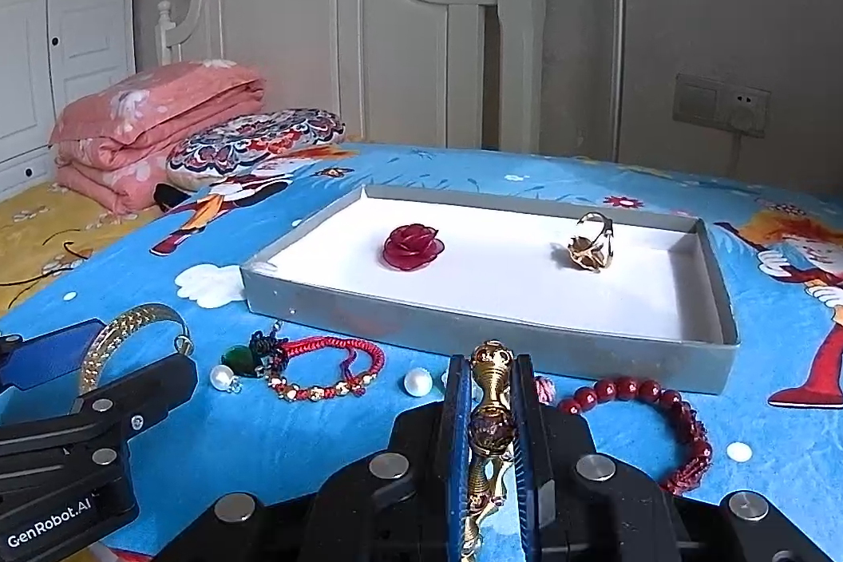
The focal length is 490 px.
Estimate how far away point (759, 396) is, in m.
0.226
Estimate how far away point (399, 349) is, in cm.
27.0
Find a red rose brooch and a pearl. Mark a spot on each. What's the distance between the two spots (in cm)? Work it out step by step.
Red rose brooch: pixel (412, 247), depth ≈ 34.6 cm
Pearl: pixel (417, 381), depth ≈ 23.4 cm
Difference across the image ≈ 6.8 cm
Depth difference = 34.6 - 23.4 = 11.2 cm
Total distance = √(difference across the image² + depth difference²) = √(6.8² + 11.2²) = 13.1 cm
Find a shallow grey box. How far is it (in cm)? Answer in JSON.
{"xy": [696, 363], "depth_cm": 22.3}
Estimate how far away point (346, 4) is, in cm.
104.3
